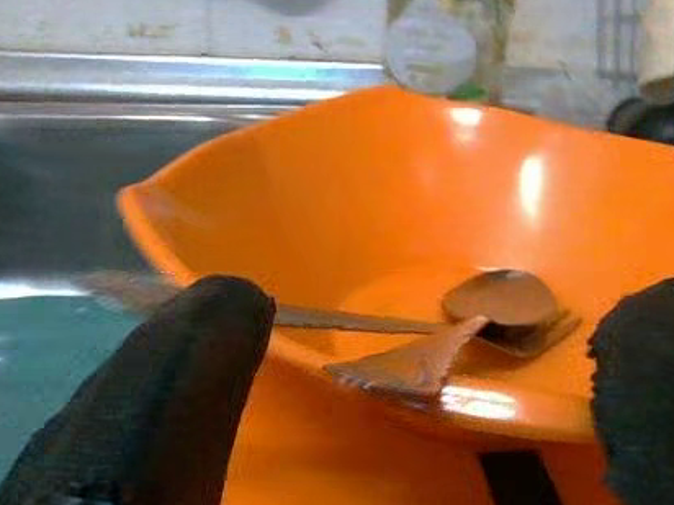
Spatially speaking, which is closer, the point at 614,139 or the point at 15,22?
the point at 614,139

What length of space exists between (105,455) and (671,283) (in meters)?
0.080

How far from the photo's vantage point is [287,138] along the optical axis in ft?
0.833

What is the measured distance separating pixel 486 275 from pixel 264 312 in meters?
0.160

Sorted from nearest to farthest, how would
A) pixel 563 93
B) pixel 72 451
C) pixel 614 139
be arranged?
1. pixel 72 451
2. pixel 614 139
3. pixel 563 93

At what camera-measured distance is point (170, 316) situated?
88mm

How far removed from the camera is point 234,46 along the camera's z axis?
54.5cm

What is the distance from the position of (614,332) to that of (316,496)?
9.9cm

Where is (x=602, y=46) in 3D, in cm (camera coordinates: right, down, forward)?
(21.3, -16.5, 50.7)

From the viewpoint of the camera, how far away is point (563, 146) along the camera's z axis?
26.3cm

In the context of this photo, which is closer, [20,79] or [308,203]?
[308,203]

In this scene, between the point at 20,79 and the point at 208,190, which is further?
the point at 20,79

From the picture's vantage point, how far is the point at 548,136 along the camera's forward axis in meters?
0.267

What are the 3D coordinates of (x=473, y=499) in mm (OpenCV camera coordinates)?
(36, 64, 170)

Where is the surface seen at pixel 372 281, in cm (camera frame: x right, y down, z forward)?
(1.4, 1.2, 25.4)

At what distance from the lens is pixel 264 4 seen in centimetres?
52.9

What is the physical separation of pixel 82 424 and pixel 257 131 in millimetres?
191

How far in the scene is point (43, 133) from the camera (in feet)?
1.623

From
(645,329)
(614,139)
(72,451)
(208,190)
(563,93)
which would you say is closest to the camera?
(72,451)

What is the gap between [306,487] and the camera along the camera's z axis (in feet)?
0.552

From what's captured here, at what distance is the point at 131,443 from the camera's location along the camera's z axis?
0.064 m

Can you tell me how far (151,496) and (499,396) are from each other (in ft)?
0.256

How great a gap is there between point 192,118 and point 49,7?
0.179 meters
